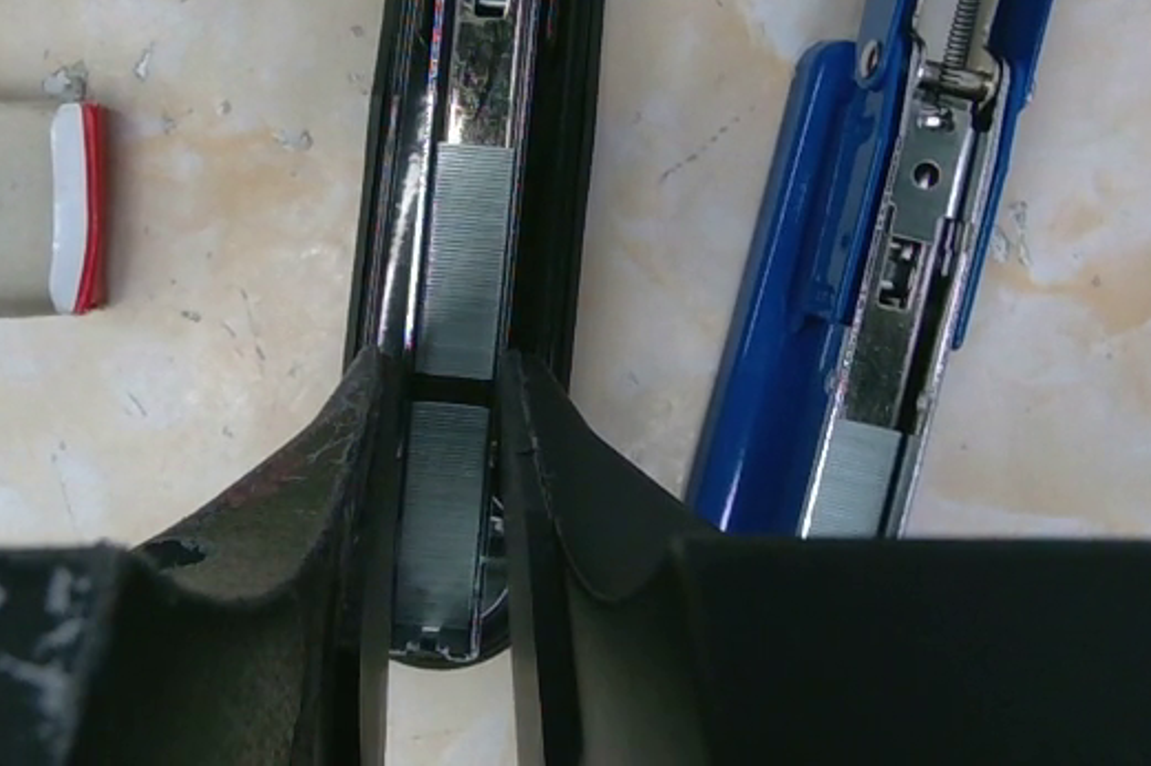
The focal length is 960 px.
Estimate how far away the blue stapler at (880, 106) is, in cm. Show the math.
True span ~ 3.6 cm
Edges: (793, 82), (1012, 144)
Span in pixels = sqrt((1012 - 793)**2 + (144 - 82)**2) = 228 px
Distance = focal length * true span / span in pixels = 960 * 3.6 / 228 = 15.2 cm
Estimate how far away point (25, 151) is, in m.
0.17
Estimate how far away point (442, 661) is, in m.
0.14
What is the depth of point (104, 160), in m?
0.17
